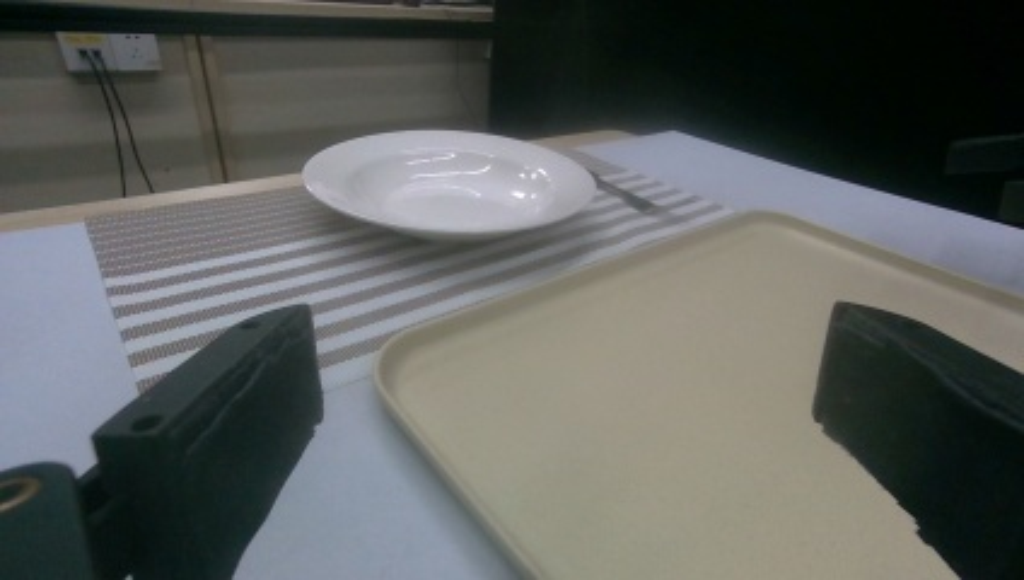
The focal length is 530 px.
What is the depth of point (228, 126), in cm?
137.0
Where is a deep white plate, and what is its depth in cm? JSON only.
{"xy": [435, 184], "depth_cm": 44.4}
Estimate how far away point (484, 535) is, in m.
0.181
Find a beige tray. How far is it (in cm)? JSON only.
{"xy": [600, 399], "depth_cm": 23.9}
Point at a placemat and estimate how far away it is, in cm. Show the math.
Pixel: (211, 259)
Edge pixels: (115, 312), (633, 248)
Size in the image = sqrt((633 - 115)^2 + (312 - 248)^2) = 522 px
True size ≈ 31.8 cm
Depth = focal length * true size / size in the image = 530 * 31.8 / 522 = 32.3 cm
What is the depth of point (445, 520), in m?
0.184
